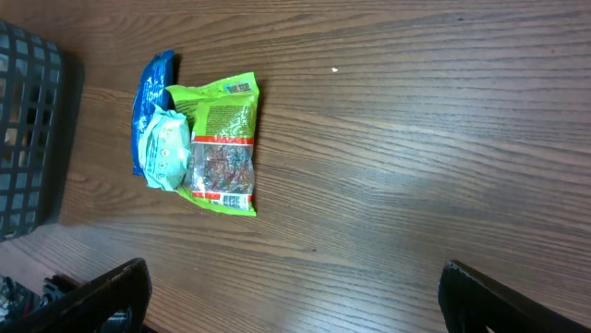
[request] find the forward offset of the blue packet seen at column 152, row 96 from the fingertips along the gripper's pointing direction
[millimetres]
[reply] 357
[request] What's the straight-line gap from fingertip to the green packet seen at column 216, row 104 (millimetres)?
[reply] 326
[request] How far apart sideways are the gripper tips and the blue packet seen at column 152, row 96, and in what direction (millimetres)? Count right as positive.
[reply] -203
